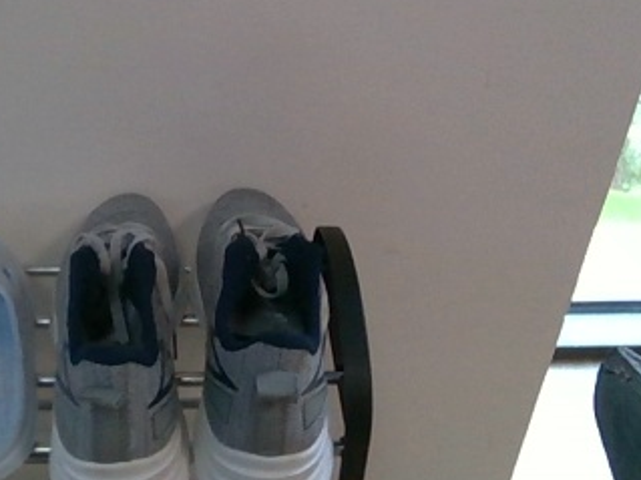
[request] For this image, determine the depth of the spot at pixel (x=601, y=123). (in millimeters) No need to be exact. Reply in plain English.
[reply] The camera's distance to the spot at pixel (x=601, y=123) comes out to 645mm.
[request] More than 1200mm between the camera and the spot at pixel (x=163, y=328)? Reply YES or NO.
[reply] NO
[request] Camera-to-spot at pixel (x=133, y=227) range in millimeters? No need to be exact. Reply in plain English.
[reply] The depth of the spot at pixel (x=133, y=227) is 519mm.
